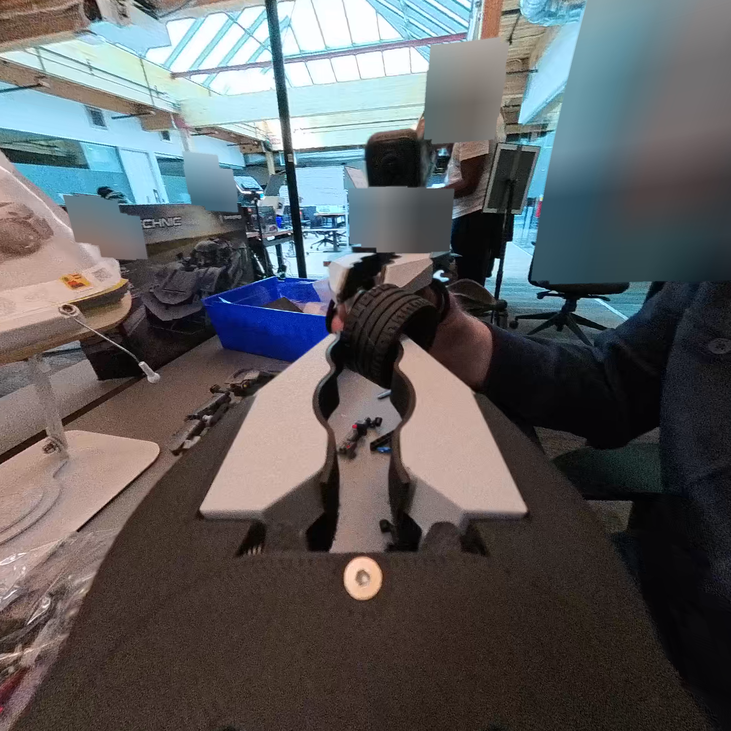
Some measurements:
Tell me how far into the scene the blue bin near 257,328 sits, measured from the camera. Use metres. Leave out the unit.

0.541

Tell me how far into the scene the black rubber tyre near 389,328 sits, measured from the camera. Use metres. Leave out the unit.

0.117

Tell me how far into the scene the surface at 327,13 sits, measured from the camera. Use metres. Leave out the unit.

4.572

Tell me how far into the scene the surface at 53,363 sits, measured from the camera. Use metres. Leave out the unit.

2.082

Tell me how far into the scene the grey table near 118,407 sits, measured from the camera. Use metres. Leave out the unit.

0.443

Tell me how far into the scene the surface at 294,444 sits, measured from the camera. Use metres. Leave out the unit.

0.078

